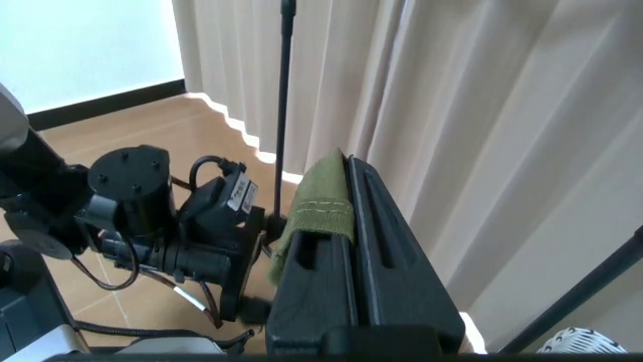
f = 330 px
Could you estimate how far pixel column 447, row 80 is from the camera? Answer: 73.4cm.
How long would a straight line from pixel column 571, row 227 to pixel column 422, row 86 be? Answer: 43.0cm.
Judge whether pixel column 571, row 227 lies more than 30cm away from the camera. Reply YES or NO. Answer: YES.
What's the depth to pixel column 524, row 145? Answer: 68.6cm.
